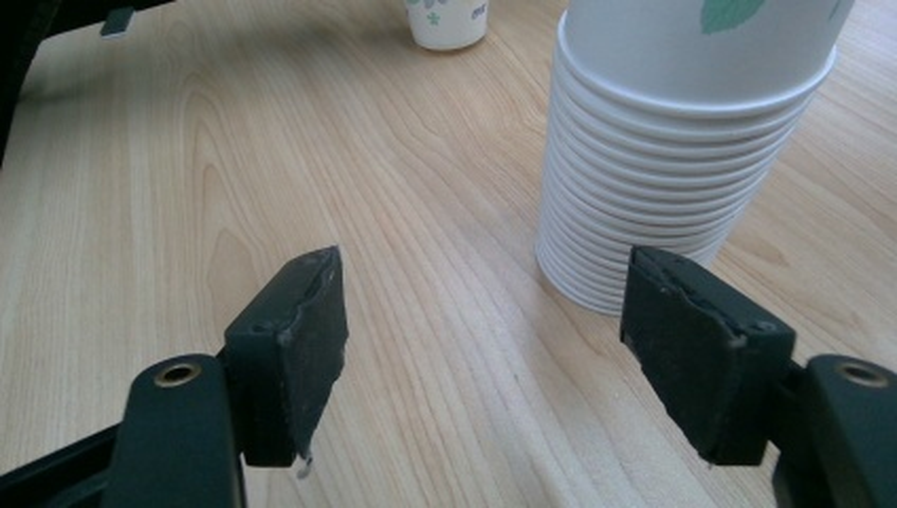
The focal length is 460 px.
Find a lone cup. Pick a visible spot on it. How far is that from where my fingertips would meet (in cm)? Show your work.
Where the fingertips would meet: pixel (484, 280), depth ≈ 11.2 cm
Lone cup: pixel (447, 24), depth ≈ 29.9 cm
Ahead = object depth - fingertip depth = 29.9 - 11.2 = 18.7 cm
Right of the fingertips ≈ -0.9 cm
Down from the fingertips ≈ -15.6 cm
Straight-line distance = sqrt(ahead^2 + right^2 + down^2) = sqrt(18.7^2 + (-0.9)^2 + (-15.6)^2) = 24.4 cm
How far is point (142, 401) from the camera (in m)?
0.06
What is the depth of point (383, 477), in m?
0.16
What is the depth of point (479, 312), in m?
0.20
